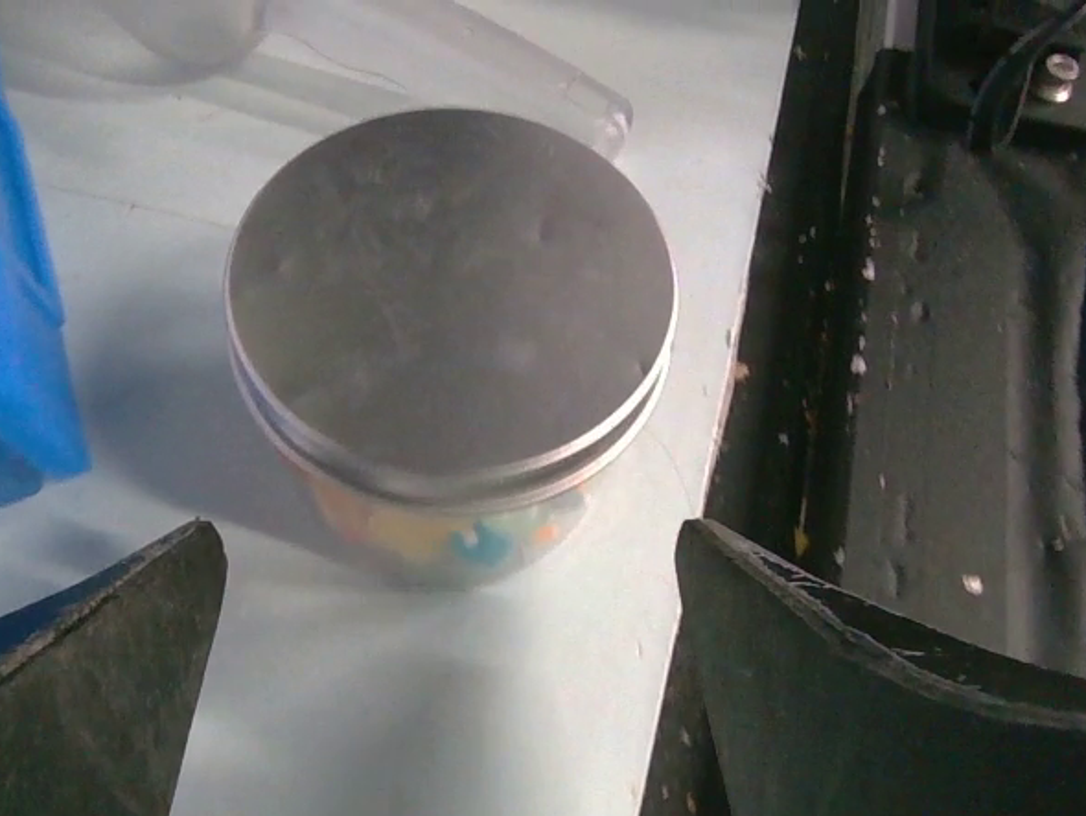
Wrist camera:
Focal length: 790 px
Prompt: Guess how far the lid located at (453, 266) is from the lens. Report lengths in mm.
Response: 143 mm

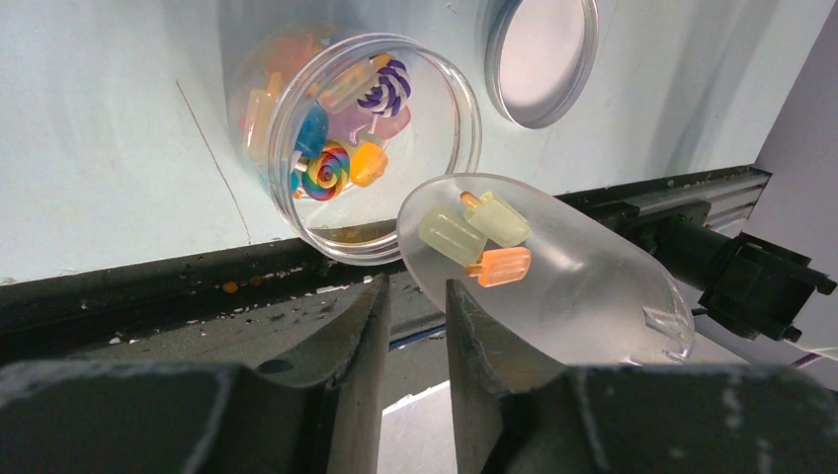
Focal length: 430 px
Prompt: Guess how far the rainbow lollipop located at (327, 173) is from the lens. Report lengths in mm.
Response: 190 mm

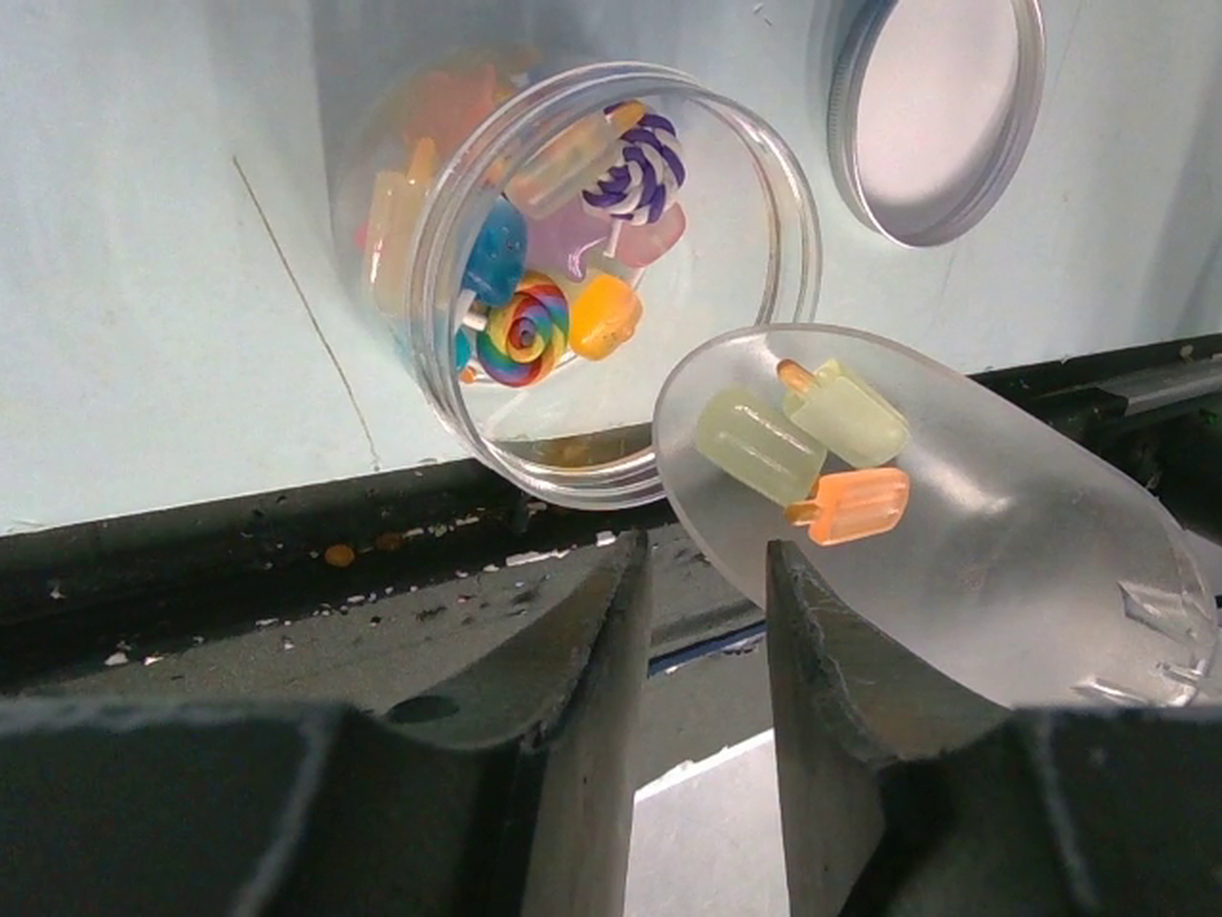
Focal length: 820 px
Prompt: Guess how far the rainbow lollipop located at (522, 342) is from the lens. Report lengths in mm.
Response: 190 mm

